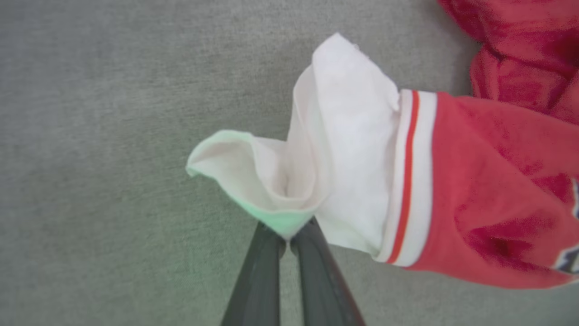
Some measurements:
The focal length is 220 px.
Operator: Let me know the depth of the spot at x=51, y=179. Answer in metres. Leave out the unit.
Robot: 0.113
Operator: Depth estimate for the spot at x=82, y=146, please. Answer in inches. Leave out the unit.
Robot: 4.6
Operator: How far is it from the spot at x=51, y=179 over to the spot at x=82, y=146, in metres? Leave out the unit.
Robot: 0.024
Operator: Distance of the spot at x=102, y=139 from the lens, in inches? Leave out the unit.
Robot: 4.6
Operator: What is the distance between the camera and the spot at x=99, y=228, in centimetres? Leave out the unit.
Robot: 11.6
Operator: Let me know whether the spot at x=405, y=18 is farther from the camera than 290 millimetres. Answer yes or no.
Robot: No
